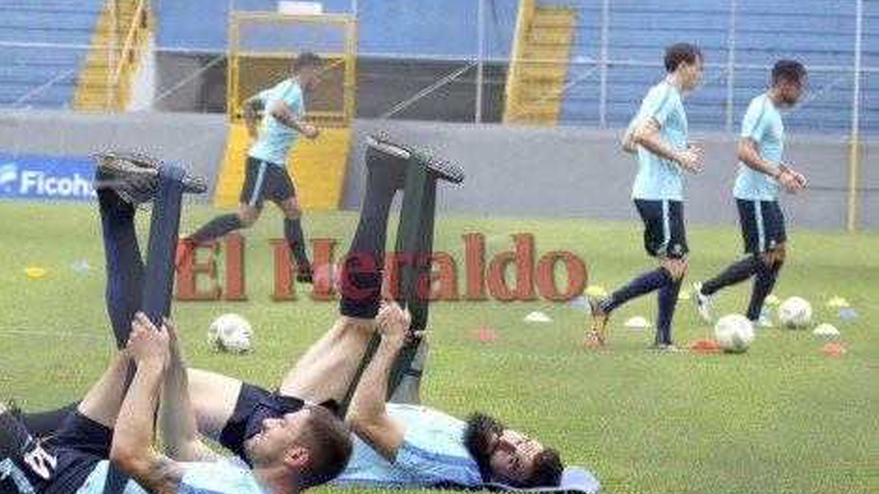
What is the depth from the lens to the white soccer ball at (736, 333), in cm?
2037.5
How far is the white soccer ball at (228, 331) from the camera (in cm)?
1865.6
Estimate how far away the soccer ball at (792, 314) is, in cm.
2374.2
